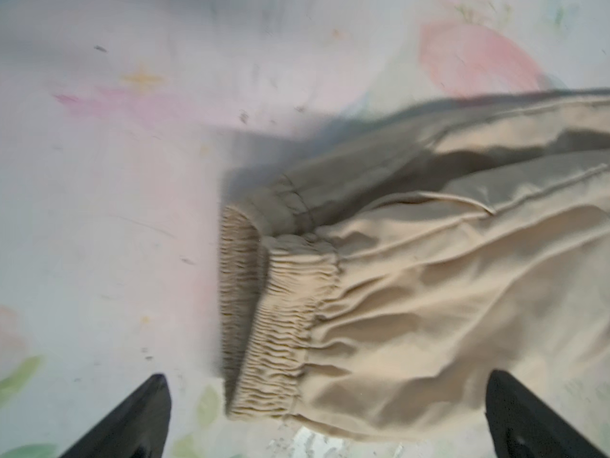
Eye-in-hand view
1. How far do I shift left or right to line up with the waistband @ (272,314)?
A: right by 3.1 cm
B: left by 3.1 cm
B: left by 3.1 cm
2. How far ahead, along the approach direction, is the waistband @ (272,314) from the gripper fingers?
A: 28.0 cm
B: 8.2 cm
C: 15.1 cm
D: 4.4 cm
B: 8.2 cm
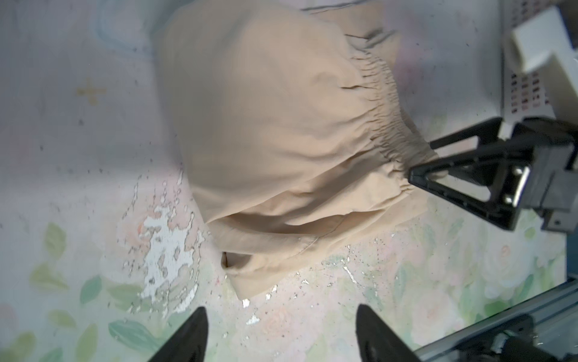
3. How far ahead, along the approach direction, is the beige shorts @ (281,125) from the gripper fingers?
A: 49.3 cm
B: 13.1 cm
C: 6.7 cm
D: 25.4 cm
B: 13.1 cm
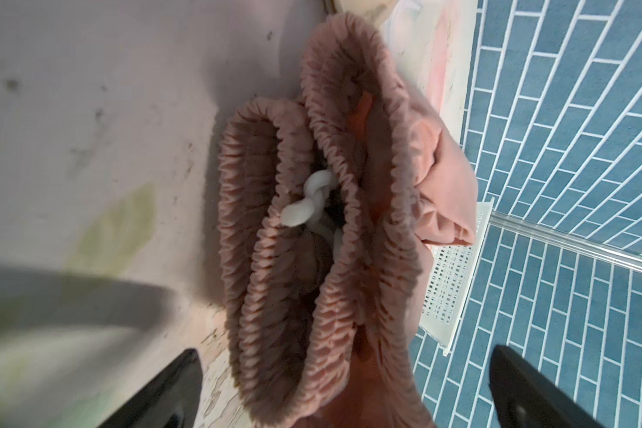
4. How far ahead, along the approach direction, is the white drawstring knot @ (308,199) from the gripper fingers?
1.8 cm.
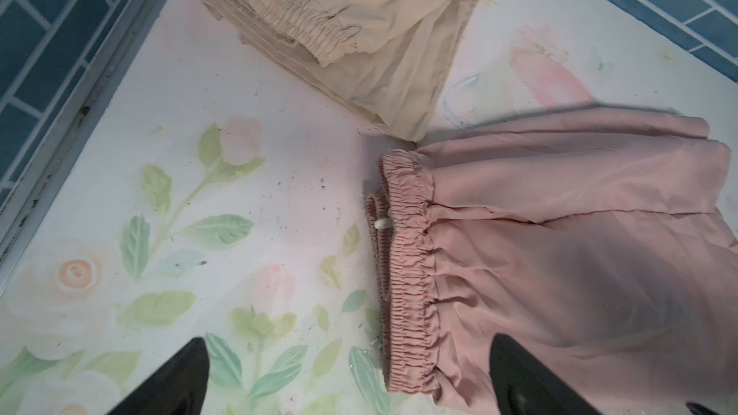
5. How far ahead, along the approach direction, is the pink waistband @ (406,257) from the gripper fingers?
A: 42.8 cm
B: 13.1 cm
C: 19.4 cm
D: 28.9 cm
B: 13.1 cm
